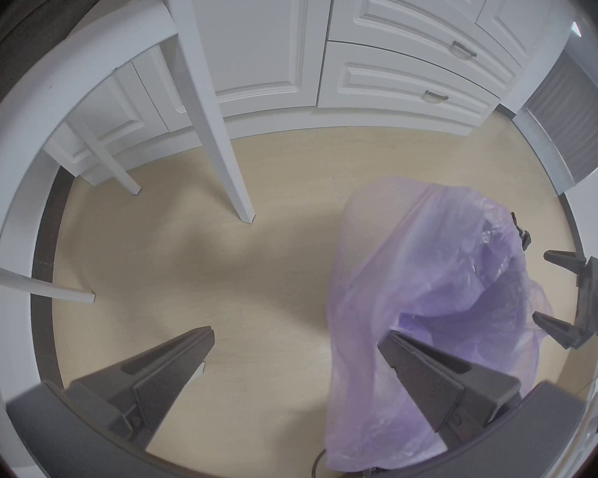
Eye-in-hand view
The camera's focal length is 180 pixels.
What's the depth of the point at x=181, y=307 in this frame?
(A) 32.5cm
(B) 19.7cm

(A)

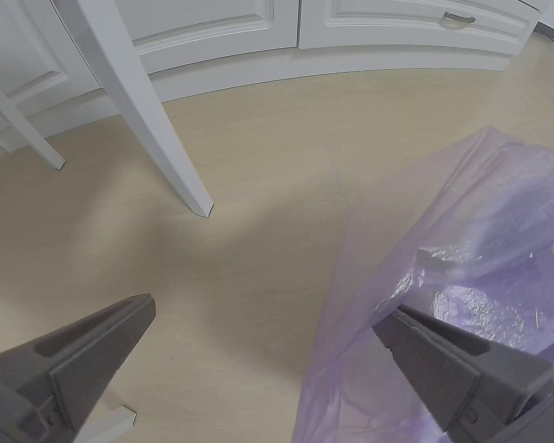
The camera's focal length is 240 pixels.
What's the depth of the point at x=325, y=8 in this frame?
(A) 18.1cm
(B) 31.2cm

(B)

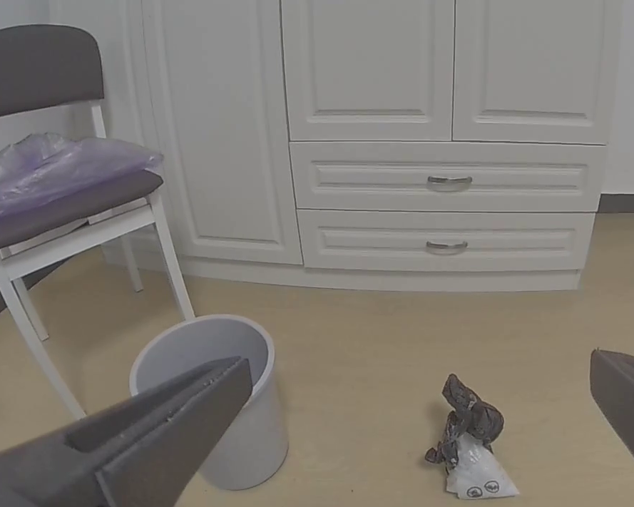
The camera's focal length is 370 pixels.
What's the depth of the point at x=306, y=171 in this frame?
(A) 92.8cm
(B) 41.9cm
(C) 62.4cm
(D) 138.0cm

(A)

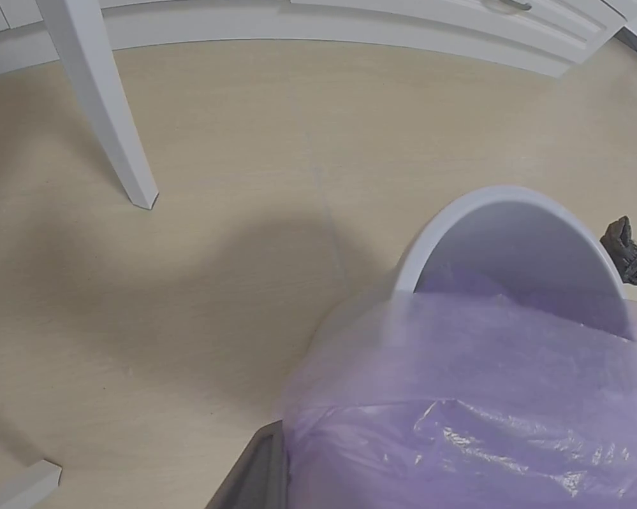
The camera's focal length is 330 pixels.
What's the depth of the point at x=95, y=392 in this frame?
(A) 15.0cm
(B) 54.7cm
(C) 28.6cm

(C)

